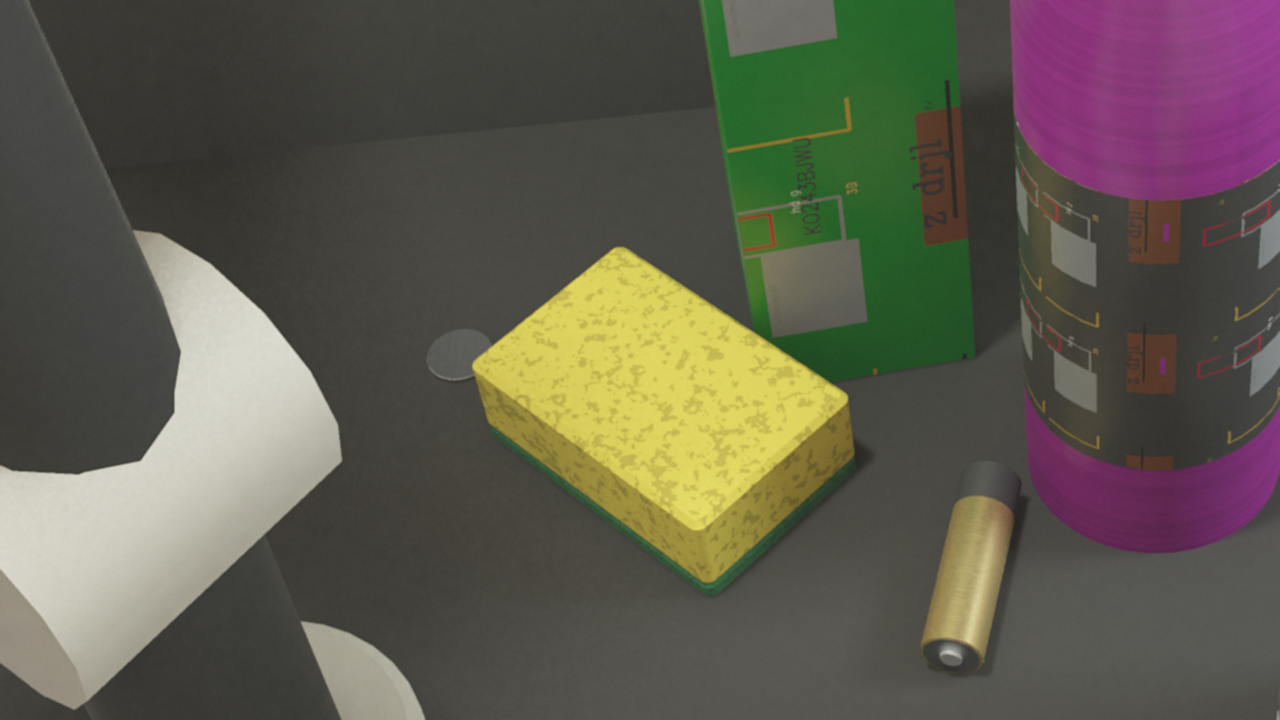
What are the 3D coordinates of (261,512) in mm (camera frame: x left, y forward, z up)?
(89, 596, -36)

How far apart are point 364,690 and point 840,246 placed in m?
0.19

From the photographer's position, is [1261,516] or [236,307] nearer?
[236,307]

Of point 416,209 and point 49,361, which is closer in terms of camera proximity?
point 49,361

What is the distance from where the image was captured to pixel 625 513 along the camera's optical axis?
30.19 inches

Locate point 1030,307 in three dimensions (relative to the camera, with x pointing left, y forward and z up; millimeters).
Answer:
(-109, 706, 15)

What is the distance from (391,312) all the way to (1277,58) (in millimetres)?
346

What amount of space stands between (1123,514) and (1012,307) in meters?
0.10

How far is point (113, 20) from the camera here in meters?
0.87

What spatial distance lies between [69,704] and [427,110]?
35.5cm

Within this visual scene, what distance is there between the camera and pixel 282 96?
0.90 meters

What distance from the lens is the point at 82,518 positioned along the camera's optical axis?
22.05 inches

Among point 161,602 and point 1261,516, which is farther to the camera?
point 1261,516

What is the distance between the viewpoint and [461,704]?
2.452 ft

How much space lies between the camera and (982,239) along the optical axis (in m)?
0.84

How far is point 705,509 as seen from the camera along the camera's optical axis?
73.7 cm

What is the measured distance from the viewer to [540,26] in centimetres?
87.1
